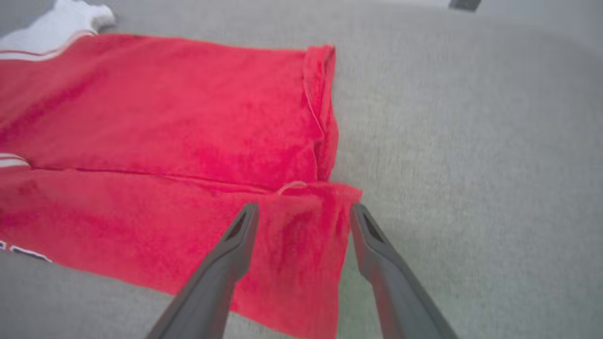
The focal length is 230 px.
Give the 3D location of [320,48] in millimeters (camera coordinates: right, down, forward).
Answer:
(20, -118, 229)

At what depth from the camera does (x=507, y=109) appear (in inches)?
8.58

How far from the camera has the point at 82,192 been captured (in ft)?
0.58

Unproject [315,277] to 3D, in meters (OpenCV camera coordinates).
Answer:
(0.010, 0.073, 0.155)

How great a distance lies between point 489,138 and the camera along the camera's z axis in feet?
0.68

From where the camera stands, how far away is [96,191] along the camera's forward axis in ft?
0.58

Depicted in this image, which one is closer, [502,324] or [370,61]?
[502,324]

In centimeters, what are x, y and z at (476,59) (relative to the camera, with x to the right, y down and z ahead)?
(18.8, -11.6, 24.3)

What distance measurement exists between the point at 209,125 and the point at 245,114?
3.4 centimetres

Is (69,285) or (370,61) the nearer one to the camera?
(69,285)

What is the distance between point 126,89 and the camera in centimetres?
22.9

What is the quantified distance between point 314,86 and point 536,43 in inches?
10.95

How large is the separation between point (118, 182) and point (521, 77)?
390mm

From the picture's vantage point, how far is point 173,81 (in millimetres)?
230

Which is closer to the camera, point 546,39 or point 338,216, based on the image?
point 338,216

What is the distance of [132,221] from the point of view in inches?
6.81

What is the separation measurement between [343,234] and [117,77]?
26.7 centimetres

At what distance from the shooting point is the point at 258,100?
21.7 centimetres

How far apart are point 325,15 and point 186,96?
7.20 inches

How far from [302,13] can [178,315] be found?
12.08 inches

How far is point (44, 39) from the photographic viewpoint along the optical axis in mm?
270
